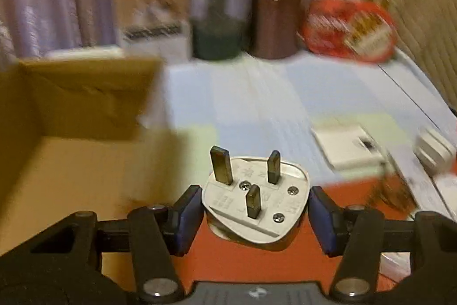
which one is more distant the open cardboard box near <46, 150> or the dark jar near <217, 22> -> dark jar
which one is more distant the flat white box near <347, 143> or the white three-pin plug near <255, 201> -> flat white box
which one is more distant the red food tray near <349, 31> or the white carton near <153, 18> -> red food tray
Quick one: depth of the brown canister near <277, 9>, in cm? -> 61.2
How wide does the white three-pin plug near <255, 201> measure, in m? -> 0.046
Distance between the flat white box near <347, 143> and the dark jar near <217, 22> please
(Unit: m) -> 0.328
